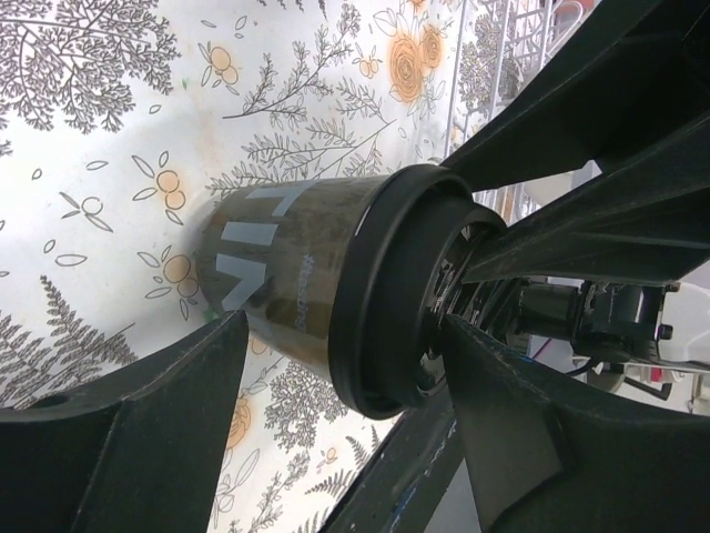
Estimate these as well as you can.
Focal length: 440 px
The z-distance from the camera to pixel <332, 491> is 0.283 meters.
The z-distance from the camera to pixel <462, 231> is 0.138 meters.
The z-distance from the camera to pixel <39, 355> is 0.150 meters.
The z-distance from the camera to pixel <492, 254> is 0.142 meters.
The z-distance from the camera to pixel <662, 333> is 0.386 meters.
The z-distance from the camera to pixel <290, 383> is 0.245 meters.
